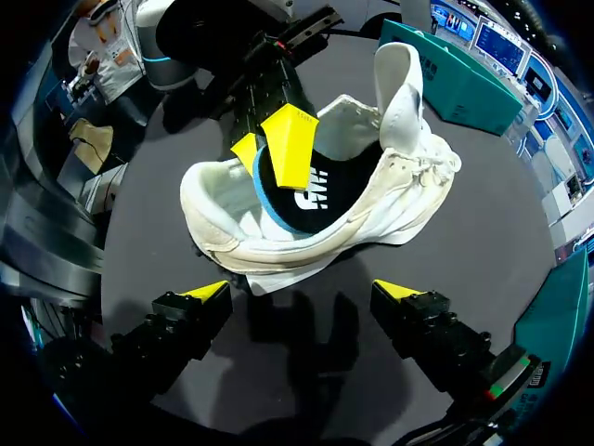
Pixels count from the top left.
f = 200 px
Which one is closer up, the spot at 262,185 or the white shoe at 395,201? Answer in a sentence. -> From the camera's viewpoint, the closer of the spot at 262,185 and the white shoe at 395,201 is the spot at 262,185.
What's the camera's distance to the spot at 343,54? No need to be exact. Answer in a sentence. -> The spot at 343,54 is at a depth of 421 mm.
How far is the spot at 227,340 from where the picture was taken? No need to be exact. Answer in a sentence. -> The spot at 227,340 appears at a camera distance of 150 mm.
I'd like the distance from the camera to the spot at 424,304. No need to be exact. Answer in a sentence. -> In this image, the depth of the spot at 424,304 is roughly 66 mm.
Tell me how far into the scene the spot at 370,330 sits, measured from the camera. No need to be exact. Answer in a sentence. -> From the viewpoint of this photo, the spot at 370,330 is 155 mm away.
